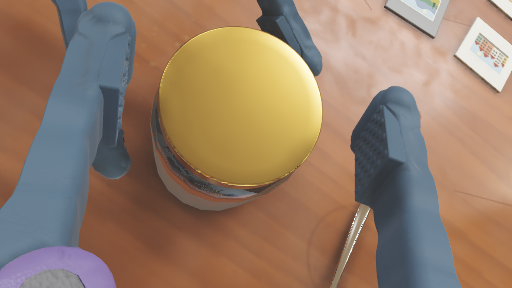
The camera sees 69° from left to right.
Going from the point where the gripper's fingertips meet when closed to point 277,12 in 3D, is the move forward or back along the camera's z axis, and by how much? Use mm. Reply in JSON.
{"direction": "forward", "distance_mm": 55}

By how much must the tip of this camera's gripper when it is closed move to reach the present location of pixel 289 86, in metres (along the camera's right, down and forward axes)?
(0.014, -0.002, 0.018)

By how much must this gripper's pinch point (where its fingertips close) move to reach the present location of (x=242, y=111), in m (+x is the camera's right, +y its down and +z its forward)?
(-0.005, 0.009, 0.011)

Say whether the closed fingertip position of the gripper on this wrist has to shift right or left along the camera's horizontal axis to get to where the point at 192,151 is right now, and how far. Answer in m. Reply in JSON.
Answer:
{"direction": "left", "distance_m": 0.023}

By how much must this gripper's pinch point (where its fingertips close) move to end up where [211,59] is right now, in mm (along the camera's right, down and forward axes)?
(-17, -11, 13)

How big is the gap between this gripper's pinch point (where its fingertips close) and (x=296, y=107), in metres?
0.025

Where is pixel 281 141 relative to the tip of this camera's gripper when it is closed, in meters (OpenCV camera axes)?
(0.010, 0.021, 0.012)

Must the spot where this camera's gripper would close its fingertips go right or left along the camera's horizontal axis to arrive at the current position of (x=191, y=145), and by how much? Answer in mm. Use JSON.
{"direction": "left", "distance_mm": 24}

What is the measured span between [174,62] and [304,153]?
0.062m

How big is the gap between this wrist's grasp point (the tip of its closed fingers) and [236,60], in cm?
2.1

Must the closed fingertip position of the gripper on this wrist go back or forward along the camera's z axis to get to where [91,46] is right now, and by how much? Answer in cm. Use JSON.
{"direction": "back", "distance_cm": 3.2}

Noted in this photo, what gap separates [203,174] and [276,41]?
6.4 centimetres

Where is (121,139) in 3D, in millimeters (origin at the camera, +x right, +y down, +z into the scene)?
(-61, -2, 168)

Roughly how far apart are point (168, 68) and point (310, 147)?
0.209 feet

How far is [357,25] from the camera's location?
0.958ft

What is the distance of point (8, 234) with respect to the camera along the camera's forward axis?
0.060m

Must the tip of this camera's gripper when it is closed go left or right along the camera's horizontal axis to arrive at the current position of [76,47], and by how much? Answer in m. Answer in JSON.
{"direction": "left", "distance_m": 0.049}

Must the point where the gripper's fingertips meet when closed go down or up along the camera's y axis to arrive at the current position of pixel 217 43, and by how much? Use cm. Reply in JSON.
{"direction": "up", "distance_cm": 1.8}

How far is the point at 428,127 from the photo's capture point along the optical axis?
0.285 metres

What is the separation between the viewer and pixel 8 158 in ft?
0.695
